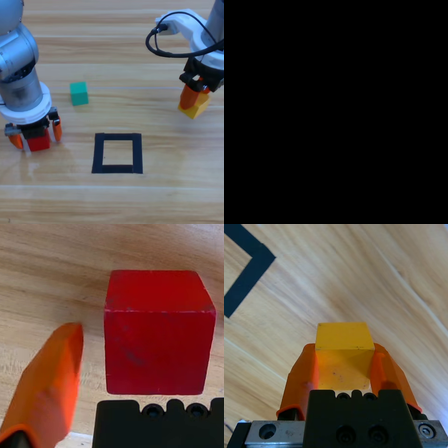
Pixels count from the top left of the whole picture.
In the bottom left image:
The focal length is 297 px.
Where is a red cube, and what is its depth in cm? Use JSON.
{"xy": [156, 347], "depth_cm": 10.8}
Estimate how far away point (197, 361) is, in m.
0.111
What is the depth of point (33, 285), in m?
0.142
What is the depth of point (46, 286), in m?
0.142
